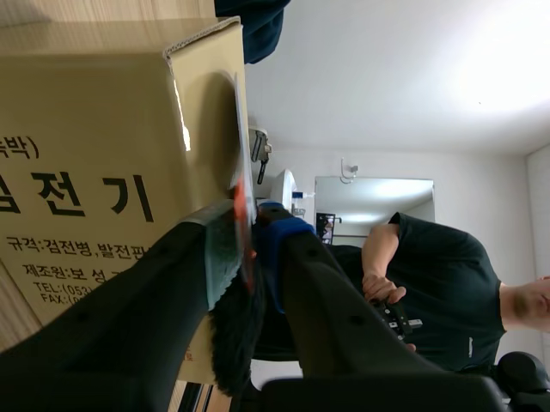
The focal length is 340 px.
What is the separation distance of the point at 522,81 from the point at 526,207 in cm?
112.5

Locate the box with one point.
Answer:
(103, 172)

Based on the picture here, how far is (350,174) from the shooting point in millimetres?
2504

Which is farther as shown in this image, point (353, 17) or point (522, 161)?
point (522, 161)

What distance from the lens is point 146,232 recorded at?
0.13 metres

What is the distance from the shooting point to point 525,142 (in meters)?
2.06

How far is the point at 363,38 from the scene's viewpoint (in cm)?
132.4

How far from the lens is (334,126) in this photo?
2.13 meters

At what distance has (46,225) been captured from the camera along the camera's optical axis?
136 mm

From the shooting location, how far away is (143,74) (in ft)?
0.32

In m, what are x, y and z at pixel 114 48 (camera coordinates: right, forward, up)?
(-0.049, 0.099, 0.046)

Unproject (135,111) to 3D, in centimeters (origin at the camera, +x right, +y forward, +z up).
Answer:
(-4.5, 10.4, 2.9)

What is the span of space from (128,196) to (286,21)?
134.7cm

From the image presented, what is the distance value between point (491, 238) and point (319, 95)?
1554 mm

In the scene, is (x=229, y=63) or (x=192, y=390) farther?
(x=192, y=390)

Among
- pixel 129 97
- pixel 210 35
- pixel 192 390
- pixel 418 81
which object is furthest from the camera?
pixel 418 81

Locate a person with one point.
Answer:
(430, 283)

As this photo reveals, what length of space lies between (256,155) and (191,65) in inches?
80.09

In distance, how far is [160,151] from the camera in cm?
11.2
